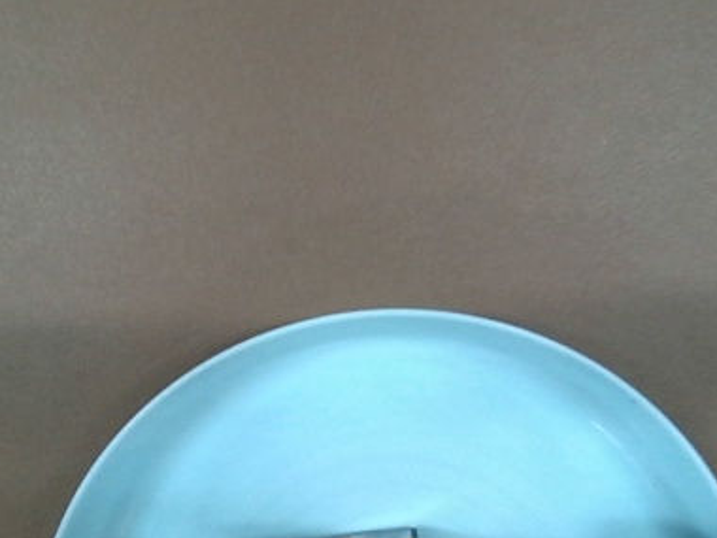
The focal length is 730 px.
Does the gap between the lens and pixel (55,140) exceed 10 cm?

Yes.

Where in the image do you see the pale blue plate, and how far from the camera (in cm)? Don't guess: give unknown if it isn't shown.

(408,429), 19.4 cm

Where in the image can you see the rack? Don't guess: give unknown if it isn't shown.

unknown

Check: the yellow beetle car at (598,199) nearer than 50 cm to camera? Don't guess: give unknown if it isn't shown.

unknown

